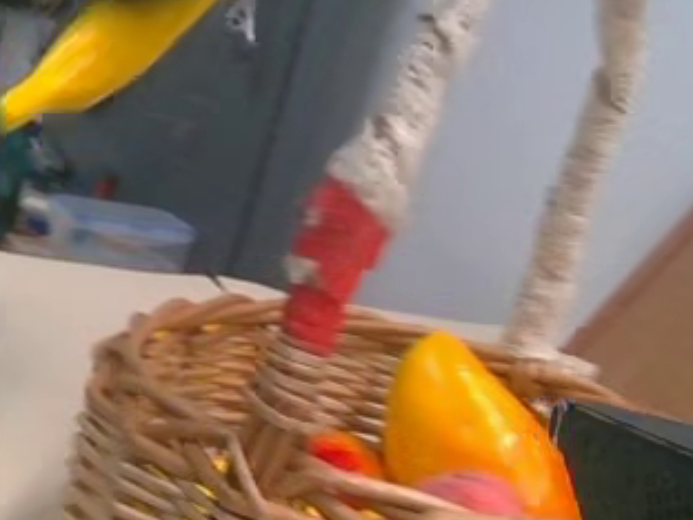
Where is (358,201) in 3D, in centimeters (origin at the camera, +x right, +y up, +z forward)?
(0.2, 1.1, 17.7)

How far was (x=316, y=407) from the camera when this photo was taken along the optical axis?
182 mm

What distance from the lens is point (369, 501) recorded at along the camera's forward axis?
0.599ft

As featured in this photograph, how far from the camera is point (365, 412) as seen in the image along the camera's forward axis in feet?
1.172

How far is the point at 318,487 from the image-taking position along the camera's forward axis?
0.596 ft

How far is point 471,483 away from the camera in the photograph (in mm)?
213

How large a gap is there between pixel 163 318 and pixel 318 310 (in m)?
0.121

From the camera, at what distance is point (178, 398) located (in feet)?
0.672

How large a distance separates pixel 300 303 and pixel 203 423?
0.131ft

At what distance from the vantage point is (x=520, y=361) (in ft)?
1.141

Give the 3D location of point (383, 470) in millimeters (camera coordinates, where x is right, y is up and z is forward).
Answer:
(14, -80, 336)

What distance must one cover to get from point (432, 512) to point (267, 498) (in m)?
0.034

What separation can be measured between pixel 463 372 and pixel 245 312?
8.2cm

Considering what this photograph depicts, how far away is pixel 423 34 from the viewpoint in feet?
0.632

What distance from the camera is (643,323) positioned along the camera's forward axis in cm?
77.9

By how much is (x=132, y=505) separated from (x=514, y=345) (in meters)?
0.190

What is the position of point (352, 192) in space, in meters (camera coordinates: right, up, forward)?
(0.001, 0.013, 0.178)
